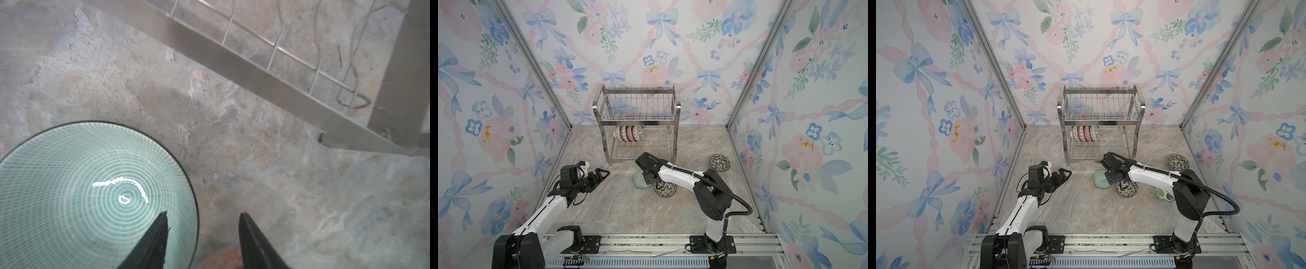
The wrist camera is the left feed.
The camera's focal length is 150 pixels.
The forward distance from the fingertips along the gripper's axis to the pale green bowl at (81, 198) is 0.9 in.
Compared with the fingertips, the pale green bowl at (81, 198) sits off to the side by 3.7 in left.
